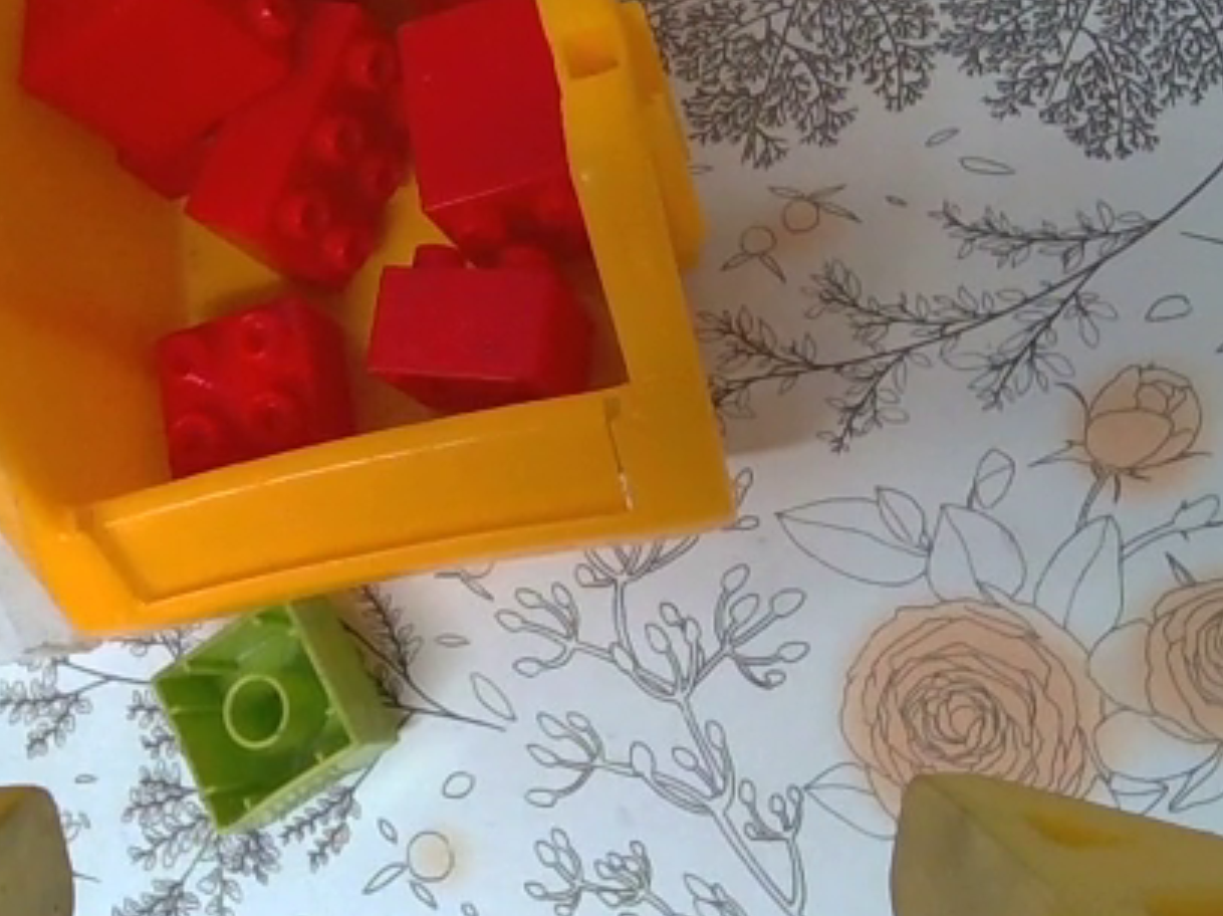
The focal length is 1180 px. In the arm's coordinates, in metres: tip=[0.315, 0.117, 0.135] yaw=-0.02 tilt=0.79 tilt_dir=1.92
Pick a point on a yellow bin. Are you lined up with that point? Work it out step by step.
Yellow bin: pixel (369, 525)
Going straight down, the gripper lands at: (722, 778)
Error right in the image ≈ -0.049 m
Error up in the image ≈ 0.042 m
Image right, in the arm's axes = (cos(yaw), sin(yaw)) = (cos(-0.02), sin(-0.02)) = (1.000, -0.020)
Image up, in the arm's axes = (-sin(yaw), cos(yaw)) = (0.020, 1.000)
Move = error right × image right + error up × image up = -0.049 × (1.000, -0.020) + 0.042 × (0.020, 1.000) = (-0.048, 0.043) m
Target = tip + move = (0.315, 0.117) + (-0.048, 0.043) = (0.267, 0.160) m
Length of the move = √((-0.048)² + 0.043²) = 0.064 m
Lined up (within 0.02 m)? 0.064 ≥ 0.02, so no
